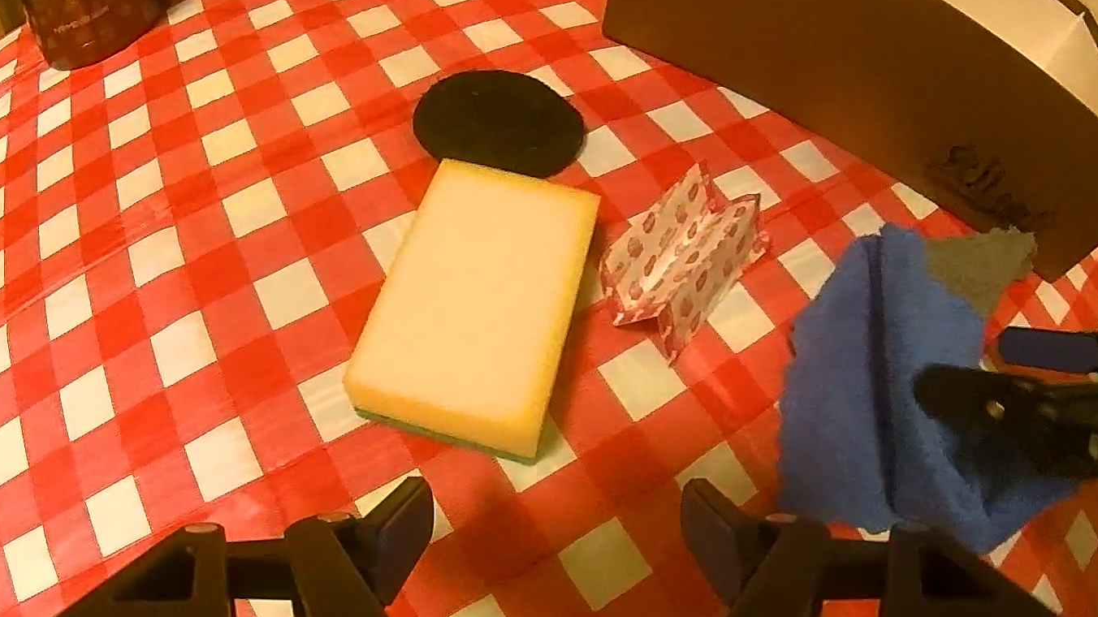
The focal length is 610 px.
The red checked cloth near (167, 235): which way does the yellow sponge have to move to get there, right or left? left
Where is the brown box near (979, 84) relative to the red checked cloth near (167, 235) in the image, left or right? right
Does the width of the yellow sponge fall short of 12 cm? yes
